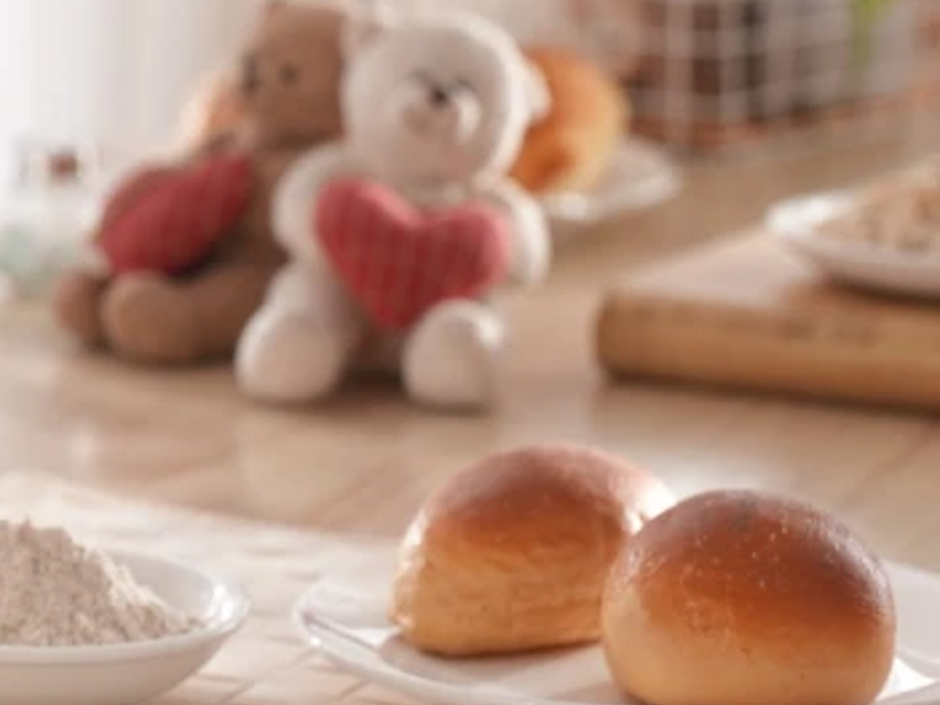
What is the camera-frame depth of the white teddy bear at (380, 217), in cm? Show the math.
Edge pixels: (419, 17), (322, 399)
Real size parallel to the image plane ≈ 12.6 cm
Size in pixels = √((419 - 322)² + (399 - 17)²) = 394 px
Focal length ≈ 4930 px
Distance = focal length · real size / size in pixels = 4930 · 12.6 / 394 = 157.7 cm
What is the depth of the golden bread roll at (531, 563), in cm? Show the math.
Edge pixels: (422, 506), (668, 506)
Real size parallel to the image plane ≈ 5.9 cm
Size in pixels = 668 - 422 = 246 px
Distance = focal length · real size / size in pixels = 4930 · 5.9 / 246 = 118.2 cm
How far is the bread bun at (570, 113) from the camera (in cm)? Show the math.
Edge pixels: (545, 47), (545, 199)
Real size parallel to the image plane ≈ 6.0 cm
Size in pixels = 199 - 47 = 152 px
Distance = focal length · real size / size in pixels = 4930 · 6.0 / 152 = 194.6 cm
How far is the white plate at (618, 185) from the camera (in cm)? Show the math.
Edge pixels: (568, 225), (665, 151)
Real size parallel to the image plane ≈ 4.9 cm
Size in pixels = √((665 - 568)² + (225 - 151)²) = 122 px
Distance = focal length · real size / size in pixels = 4930 · 4.9 / 122 = 198.0 cm
